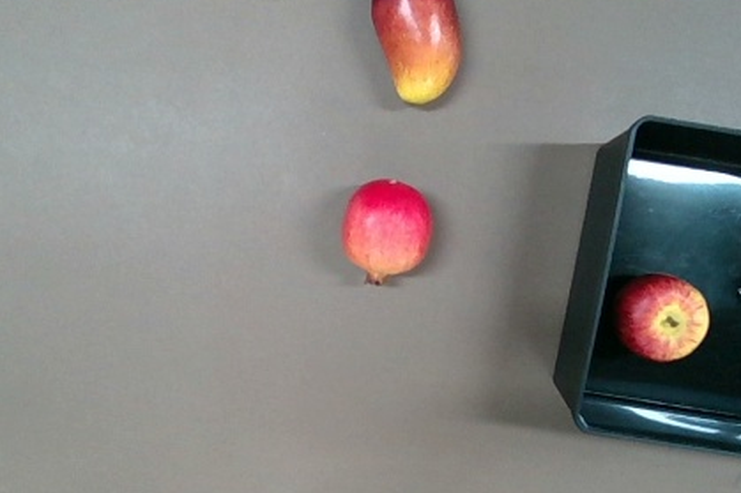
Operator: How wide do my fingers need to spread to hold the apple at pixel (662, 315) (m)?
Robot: About 0.07m
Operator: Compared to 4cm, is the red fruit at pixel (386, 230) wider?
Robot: Yes
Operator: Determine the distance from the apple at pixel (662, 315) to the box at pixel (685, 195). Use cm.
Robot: About 13cm
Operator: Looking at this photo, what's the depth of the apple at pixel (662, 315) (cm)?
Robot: About 54cm
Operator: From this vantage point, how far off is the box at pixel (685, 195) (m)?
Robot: About 0.60m
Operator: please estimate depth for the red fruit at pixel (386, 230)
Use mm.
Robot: About 543mm
